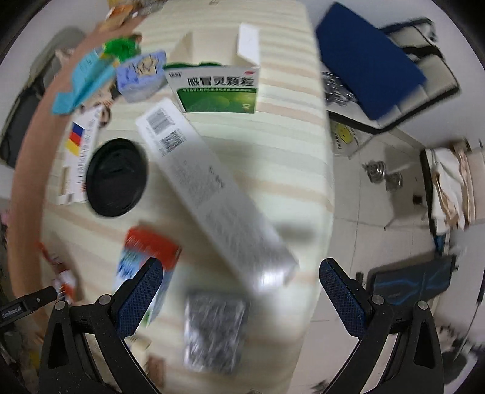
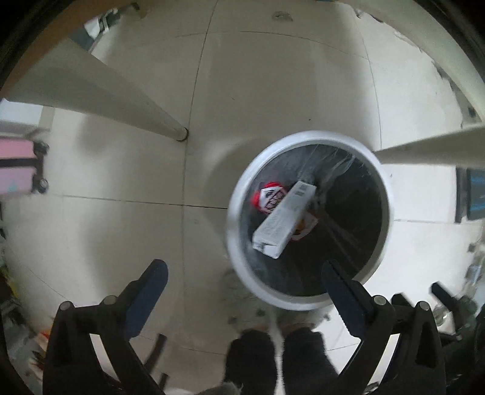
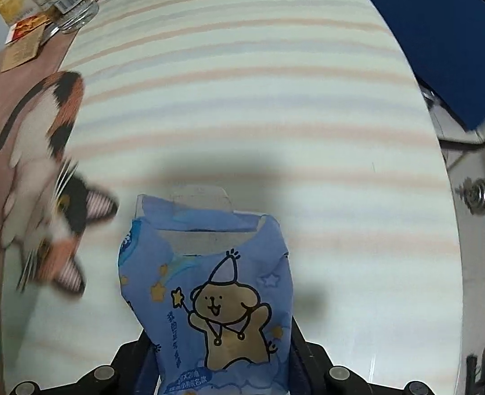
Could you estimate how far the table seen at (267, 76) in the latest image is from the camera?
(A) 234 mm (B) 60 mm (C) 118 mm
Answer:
A
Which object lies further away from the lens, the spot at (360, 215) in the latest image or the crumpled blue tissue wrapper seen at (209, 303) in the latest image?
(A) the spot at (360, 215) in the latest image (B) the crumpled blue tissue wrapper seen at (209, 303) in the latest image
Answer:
A
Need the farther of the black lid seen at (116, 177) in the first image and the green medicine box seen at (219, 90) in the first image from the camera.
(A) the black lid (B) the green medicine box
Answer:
A
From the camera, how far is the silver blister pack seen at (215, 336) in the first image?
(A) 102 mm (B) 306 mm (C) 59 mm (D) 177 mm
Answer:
D
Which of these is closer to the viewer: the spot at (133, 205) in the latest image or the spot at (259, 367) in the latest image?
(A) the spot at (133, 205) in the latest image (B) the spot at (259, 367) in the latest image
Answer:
B
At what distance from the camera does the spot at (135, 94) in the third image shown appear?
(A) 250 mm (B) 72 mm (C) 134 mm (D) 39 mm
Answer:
A
